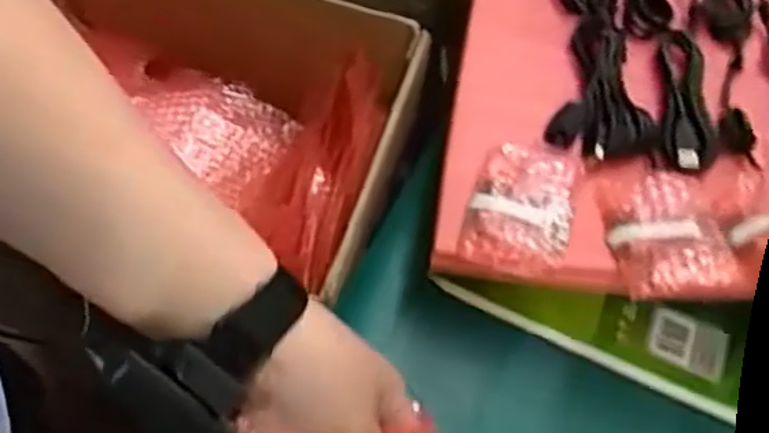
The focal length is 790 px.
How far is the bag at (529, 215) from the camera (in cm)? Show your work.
Endpoints: (543, 142), (514, 271)
Physical size ≈ 9.4 cm
Size in pixels = √((543 − 514)² + (271 − 142)²) = 132 px
Distance = focal length × physical size / size in pixels = 790 × 9.4 / 132 = 56.3 cm
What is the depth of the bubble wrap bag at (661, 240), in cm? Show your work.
Endpoints: (647, 167), (701, 290)
Physical size ≈ 9.0 cm
Size in pixels = √((701 − 647)² + (290 − 167)²) = 134 px
Distance = focal length × physical size / size in pixels = 790 × 9.0 / 134 = 53.1 cm
